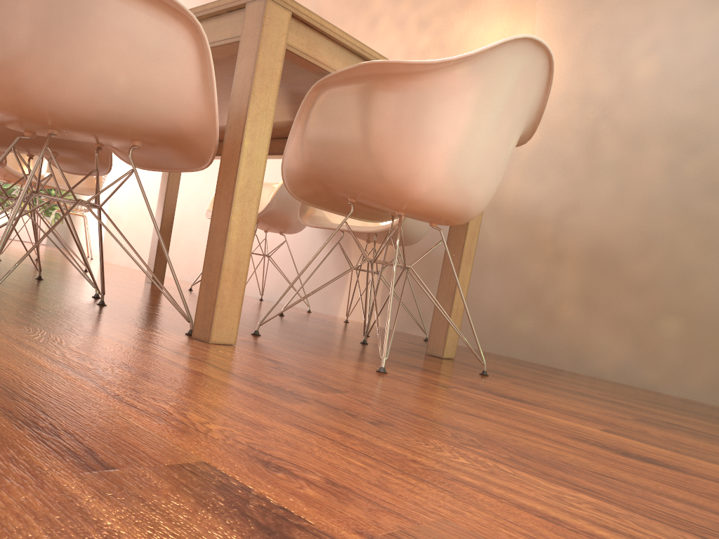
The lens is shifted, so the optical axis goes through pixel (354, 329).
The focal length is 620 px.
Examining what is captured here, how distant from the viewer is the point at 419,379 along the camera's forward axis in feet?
4.85

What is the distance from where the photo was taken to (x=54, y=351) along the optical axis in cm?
100

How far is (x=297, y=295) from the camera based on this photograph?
12.4ft

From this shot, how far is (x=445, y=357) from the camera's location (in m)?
2.14

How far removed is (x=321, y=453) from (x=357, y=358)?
0.98 m

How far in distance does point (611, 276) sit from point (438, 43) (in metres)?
1.56

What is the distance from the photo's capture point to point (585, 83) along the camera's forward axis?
2659 mm

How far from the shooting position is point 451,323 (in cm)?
179

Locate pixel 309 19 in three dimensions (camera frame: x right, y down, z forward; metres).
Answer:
(-0.11, -0.73, 1.47)

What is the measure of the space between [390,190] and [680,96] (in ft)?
5.02

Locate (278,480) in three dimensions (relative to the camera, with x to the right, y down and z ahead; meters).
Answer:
(-0.07, 0.14, 0.58)

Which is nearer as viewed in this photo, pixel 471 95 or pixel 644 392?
pixel 471 95

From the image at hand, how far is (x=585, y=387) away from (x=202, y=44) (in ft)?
5.02

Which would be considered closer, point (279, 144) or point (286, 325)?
point (286, 325)

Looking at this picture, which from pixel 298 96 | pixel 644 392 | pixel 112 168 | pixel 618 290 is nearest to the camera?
pixel 298 96

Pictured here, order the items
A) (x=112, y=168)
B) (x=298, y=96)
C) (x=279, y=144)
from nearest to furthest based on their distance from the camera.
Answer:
(x=298, y=96), (x=279, y=144), (x=112, y=168)

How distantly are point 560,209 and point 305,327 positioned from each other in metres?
1.24

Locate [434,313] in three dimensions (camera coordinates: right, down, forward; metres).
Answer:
(0.28, -0.06, 2.16)

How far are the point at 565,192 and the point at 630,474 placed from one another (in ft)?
6.72

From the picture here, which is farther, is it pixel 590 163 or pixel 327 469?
pixel 590 163

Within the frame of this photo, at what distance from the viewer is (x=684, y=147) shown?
238 cm

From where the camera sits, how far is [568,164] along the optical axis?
8.81ft

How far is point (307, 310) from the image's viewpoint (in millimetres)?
3617
